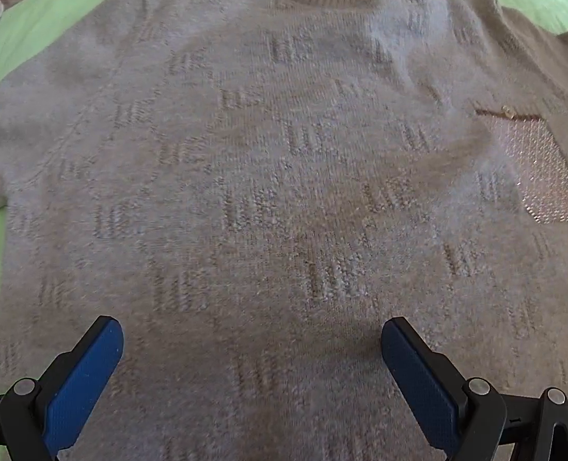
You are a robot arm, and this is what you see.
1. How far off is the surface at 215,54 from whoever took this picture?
17.5 cm.
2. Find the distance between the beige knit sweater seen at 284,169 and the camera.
14.9 cm.
